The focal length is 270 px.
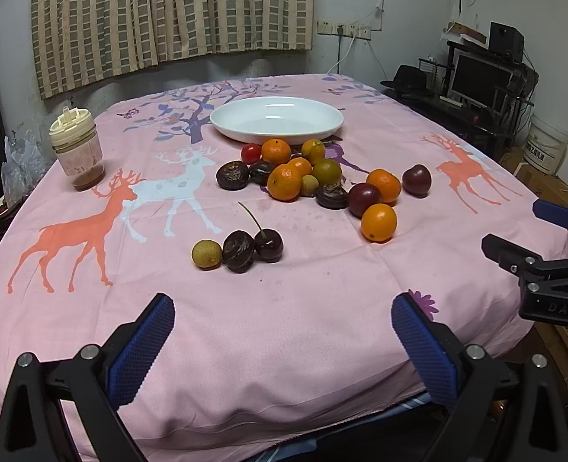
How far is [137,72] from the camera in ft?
3.283

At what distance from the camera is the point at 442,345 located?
6.8 cm

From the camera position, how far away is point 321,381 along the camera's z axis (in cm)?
15.9

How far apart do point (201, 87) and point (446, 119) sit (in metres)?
1.102

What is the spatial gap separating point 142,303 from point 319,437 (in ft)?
0.985

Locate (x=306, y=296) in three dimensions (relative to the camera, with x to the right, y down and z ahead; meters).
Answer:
(0.017, 0.050, 0.201)

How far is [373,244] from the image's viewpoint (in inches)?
10.04

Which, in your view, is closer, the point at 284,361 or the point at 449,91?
the point at 284,361

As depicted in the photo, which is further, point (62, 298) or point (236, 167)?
point (236, 167)

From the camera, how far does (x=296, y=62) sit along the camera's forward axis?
121.4 cm

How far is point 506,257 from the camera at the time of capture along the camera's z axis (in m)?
0.127

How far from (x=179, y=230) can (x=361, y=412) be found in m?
0.262

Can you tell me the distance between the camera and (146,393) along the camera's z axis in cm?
13.8

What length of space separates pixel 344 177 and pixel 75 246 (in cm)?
36.7

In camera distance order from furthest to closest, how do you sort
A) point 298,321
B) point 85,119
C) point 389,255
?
point 85,119, point 389,255, point 298,321

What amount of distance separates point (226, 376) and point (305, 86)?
849 millimetres

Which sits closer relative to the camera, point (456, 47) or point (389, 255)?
point (389, 255)

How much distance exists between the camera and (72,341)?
16.2cm

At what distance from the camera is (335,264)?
225 millimetres

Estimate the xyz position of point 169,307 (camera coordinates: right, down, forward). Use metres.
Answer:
(-0.048, 0.032, 0.102)

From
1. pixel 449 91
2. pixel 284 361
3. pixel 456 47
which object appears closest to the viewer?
pixel 284 361

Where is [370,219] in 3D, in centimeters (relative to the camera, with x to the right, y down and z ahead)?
(8.6, -1.1, 25.4)

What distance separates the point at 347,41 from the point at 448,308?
152.4cm
